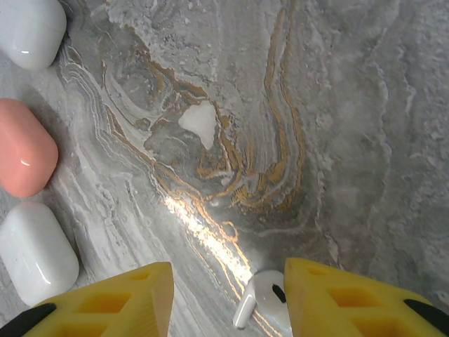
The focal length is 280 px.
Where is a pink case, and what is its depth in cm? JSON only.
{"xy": [29, 150], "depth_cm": 15.2}
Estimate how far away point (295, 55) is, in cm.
10.7
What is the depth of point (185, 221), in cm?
13.1
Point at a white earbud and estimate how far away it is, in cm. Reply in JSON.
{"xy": [264, 291], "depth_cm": 10.6}
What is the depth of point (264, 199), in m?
0.114
